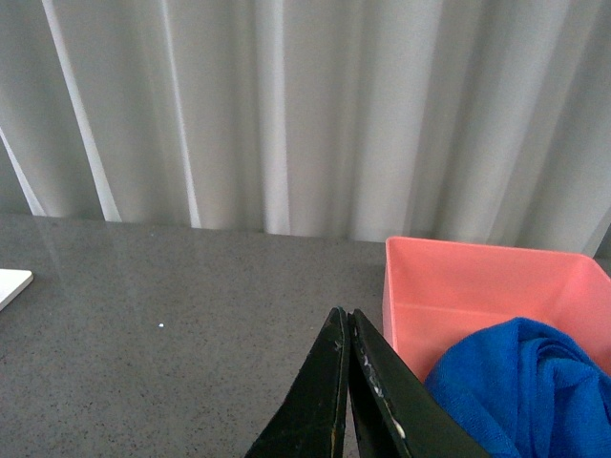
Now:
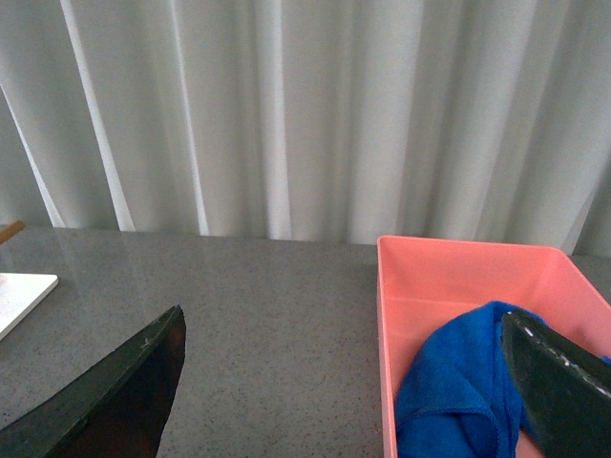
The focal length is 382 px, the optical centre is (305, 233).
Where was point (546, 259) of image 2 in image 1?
[574, 267]
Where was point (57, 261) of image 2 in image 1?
[34, 255]
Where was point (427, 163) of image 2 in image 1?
[440, 155]
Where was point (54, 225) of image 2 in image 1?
[34, 213]
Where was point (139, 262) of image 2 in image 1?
[124, 258]
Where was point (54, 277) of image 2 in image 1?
[29, 273]
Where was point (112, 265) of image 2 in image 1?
[93, 260]
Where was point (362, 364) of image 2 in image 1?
hidden
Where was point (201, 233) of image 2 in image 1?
[193, 225]
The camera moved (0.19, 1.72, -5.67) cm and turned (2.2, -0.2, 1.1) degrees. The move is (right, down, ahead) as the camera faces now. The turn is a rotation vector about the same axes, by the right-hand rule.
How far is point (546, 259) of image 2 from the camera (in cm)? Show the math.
Same point in image 1: (574, 267)
Lens distortion: small
Corrected for the turn = (574, 267) rotated by (-2.2, 0.2, -1.1) degrees = (578, 277)
Disparity in x = 578 − 546 = 32 px
Pixels from centre = 578 − 305 = 273 px
Depth = (focal length × move right − pixels from centre × move ahead) ÷ disparity = (382 × 0.19 − 273 × (-5.67)) ÷ 32 = (72.58 − (-1547.91)) ÷ 32 = 1620.49 ÷ 32 = 50.6 cm
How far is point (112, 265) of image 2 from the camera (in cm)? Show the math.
Same point in image 1: (93, 260)
Lens distortion: small
Corrected for the turn = (93, 260) rotated by (-2.2, 0.2, -1.1) degrees = (95, 279)
Disparity in x = 95 − 112 = -17 px
Pixels from centre = 95 − 305 = -210 px
Depth = (focal length × move right − pixels from centre × move ahead) ÷ disparity = (382 × 0.19 − (-210) × (-5.67)) ÷ (-17) = (72.58 − 1190.7) ÷ (-17) = -1118.12 ÷ (-17) = 65.8 cm
